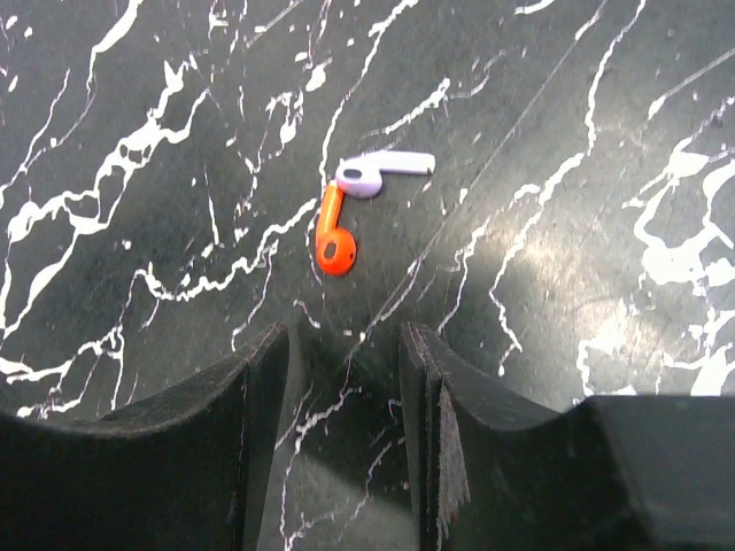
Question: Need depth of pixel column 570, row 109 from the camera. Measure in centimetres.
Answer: About 14.3 centimetres.

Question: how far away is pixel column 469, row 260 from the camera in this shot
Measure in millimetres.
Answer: It's about 150 millimetres away.

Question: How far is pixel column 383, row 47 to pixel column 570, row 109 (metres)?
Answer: 0.067 metres or so.

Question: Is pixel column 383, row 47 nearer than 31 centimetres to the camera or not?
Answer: Yes.

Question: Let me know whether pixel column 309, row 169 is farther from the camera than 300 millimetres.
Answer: No.

